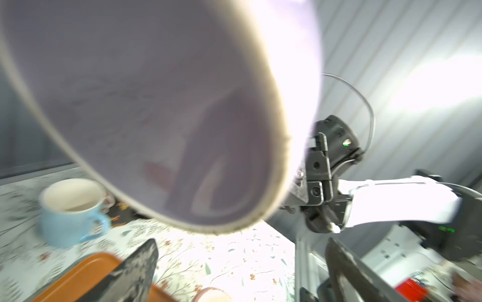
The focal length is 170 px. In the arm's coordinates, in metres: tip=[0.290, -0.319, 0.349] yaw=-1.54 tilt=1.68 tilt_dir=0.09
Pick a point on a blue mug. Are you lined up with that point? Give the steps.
Blue mug: pixel (70, 214)
Spot straight below the gripper: below the image
Gap right in the image ≈ -0.207 m
Gap up in the image ≈ 0.164 m
Image right, in the arm's axes = (cos(yaw), sin(yaw)) = (cos(-1.54), sin(-1.54)) = (0.031, -1.000)
Image up, in the arm's axes = (-sin(yaw), cos(yaw)) = (1.000, 0.031)
Move = gap right × image right + gap up × image up = -0.207 × (0.031, -1.000) + 0.164 × (1.000, 0.031) = (0.158, 0.212) m
New position = tip + move = (0.290, -0.319) + (0.158, 0.212) = (0.448, -0.107) m
Distance to move = √(0.158² + 0.212²) = 0.264 m
Lined up (within 0.02 m)? 0.264 ≥ 0.02, so no
